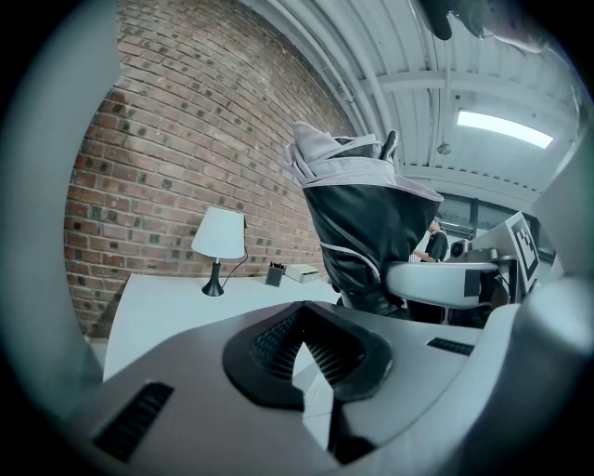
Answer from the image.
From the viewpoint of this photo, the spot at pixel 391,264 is 0.106 metres away.
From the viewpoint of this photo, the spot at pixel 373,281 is 0.109 metres away.
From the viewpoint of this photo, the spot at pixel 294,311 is 0.075 metres away.
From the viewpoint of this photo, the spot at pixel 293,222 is 1.032 metres away.
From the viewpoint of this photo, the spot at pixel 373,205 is 0.105 metres away.
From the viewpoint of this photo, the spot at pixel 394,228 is 0.108 metres away.
